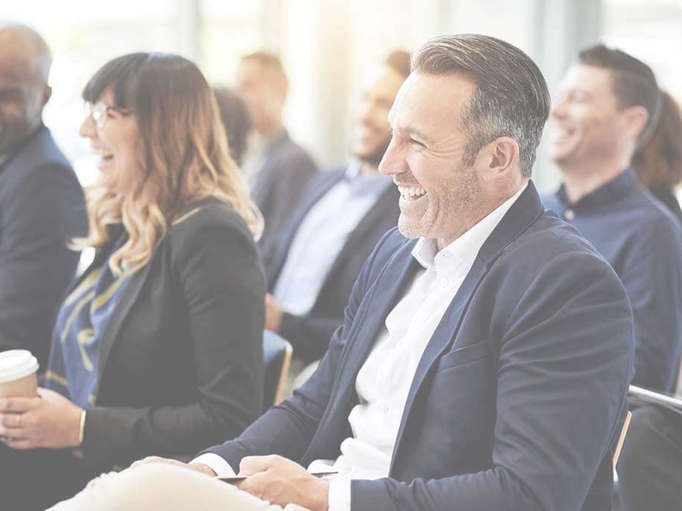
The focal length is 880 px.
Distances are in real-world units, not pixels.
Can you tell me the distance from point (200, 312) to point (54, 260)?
668 millimetres

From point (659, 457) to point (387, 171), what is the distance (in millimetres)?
893

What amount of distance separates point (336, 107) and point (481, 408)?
3.88 m

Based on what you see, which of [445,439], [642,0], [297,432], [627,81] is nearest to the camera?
[445,439]

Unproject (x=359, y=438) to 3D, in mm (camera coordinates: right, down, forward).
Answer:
(31, 312, 1494)

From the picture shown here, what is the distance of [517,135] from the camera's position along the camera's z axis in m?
1.36

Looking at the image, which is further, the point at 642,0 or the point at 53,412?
the point at 642,0

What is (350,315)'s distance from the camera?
164cm

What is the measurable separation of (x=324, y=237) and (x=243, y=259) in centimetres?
148

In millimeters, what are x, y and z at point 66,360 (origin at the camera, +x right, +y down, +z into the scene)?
(-614, 235, 1952)

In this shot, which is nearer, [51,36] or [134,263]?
[134,263]

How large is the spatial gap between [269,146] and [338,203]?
1.11 metres

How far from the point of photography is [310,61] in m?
4.92

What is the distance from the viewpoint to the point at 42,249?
2.19 meters

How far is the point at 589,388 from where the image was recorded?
3.91 ft

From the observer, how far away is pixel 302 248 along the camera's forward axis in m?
3.31

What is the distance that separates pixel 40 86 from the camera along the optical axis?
2.36 meters

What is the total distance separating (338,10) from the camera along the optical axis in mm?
4898

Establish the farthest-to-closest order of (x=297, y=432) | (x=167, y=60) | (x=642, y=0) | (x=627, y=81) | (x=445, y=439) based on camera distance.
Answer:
(x=642, y=0), (x=627, y=81), (x=167, y=60), (x=297, y=432), (x=445, y=439)

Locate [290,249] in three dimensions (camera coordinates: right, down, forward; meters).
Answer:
(-0.19, -0.02, 3.37)

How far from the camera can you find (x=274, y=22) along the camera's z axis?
522cm

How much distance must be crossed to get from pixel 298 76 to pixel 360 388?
3.75 m
